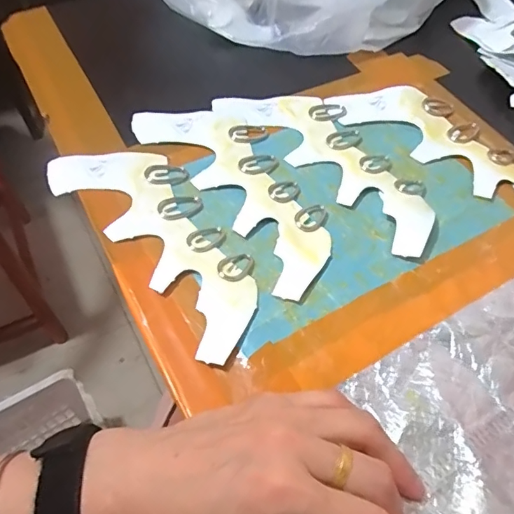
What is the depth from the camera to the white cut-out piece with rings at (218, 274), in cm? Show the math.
Edge pixels: (51, 160), (225, 363)
Real size parallel to the image plane: about 18.8 cm
Apparent size = sqrt((225 - 51)^2 + (363 - 160)^2) = 267 px
Focal length: about 480 px
Depth = focal length * real size / apparent size = 480 * 18.8 / 267 = 33.8 cm
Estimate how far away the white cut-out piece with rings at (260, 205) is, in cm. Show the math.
Edge pixels: (138, 113), (300, 299)
Real size parallel to the image plane: about 19.1 cm
Apparent size = sqrt((300 - 138)^2 + (299 - 113)^2) = 247 px
Depth = focal length * real size / apparent size = 480 * 19.1 / 247 = 37.1 cm
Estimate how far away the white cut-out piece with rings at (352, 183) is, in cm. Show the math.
Edge pixels: (223, 99), (421, 256)
Real size parallel to the image plane: about 20.6 cm
Apparent size = sqrt((421 - 223)^2 + (256 - 99)^2) = 253 px
Depth = focal length * real size / apparent size = 480 * 20.6 / 253 = 39.1 cm
